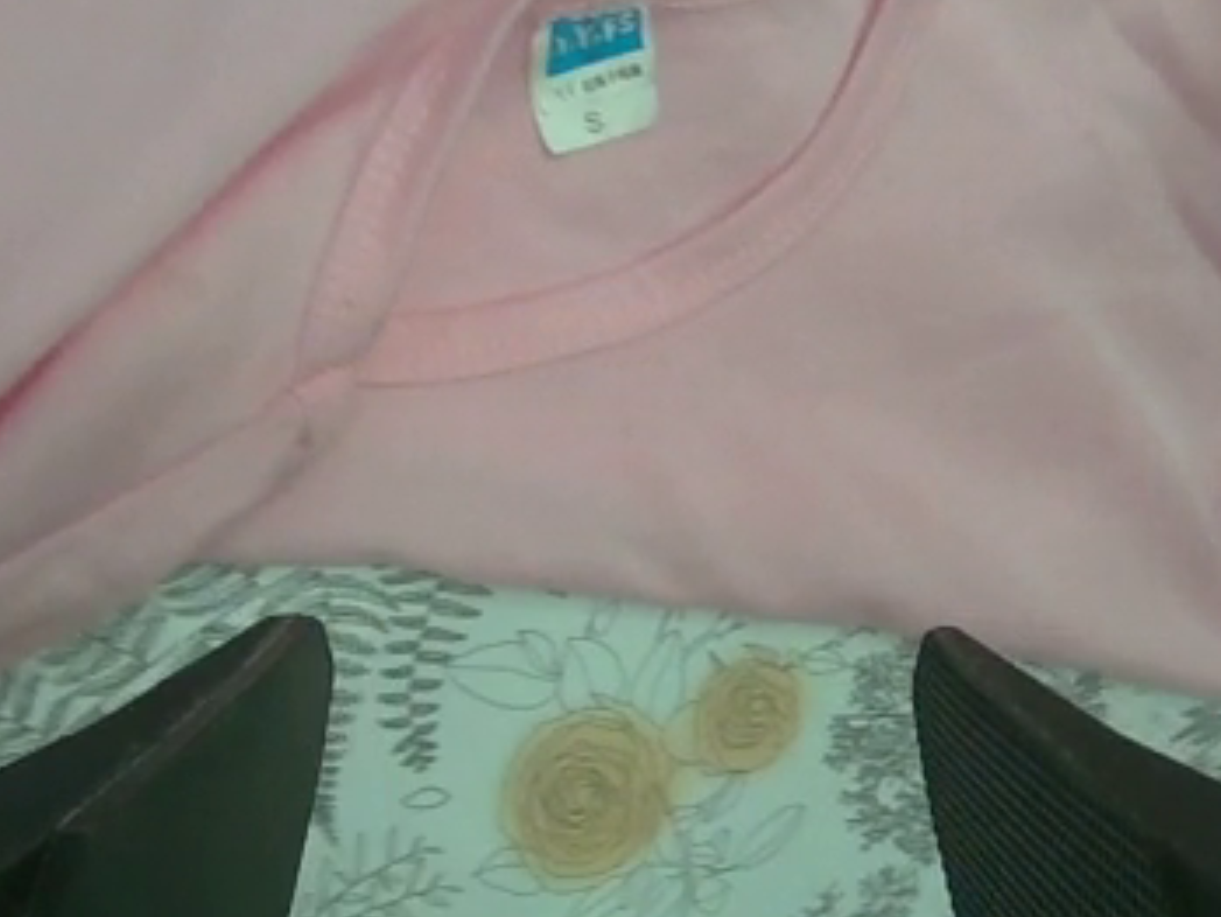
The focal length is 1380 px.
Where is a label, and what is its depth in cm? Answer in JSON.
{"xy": [593, 78], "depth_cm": 27.5}
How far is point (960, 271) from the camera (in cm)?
31.8
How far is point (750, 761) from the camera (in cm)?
31.1
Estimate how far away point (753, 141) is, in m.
0.29
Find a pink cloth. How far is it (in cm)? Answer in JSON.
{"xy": [1114, 264], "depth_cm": 33.7}
